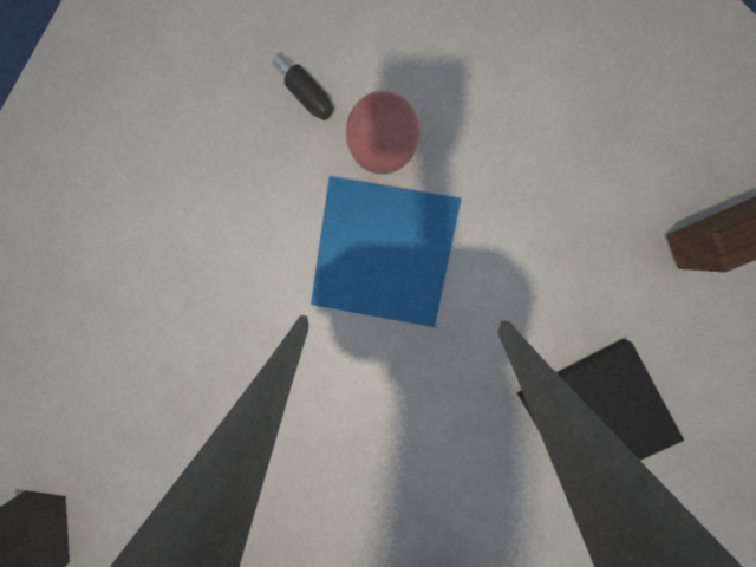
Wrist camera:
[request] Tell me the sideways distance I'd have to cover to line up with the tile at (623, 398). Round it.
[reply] 14 cm right
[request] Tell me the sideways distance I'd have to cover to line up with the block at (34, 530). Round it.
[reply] 25 cm left
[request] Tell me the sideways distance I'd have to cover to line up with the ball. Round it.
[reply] 1 cm left
